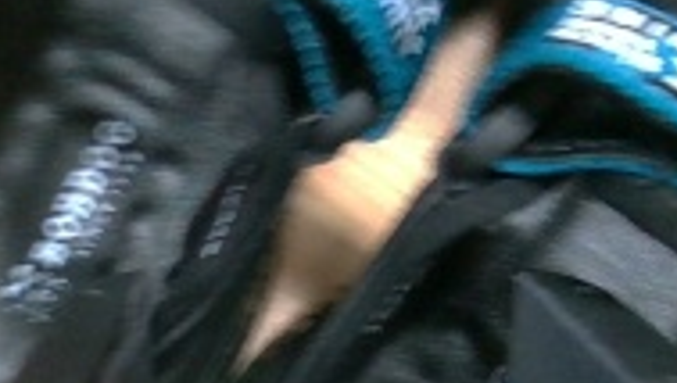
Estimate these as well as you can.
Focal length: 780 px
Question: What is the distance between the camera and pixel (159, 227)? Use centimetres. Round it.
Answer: 13 centimetres

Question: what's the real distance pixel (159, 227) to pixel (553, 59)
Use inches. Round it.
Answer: 3 inches

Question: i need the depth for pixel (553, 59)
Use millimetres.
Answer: 85 millimetres

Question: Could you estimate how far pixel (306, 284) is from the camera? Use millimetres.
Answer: 163 millimetres

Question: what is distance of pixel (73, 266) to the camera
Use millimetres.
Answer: 131 millimetres

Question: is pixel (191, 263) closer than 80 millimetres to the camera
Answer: No

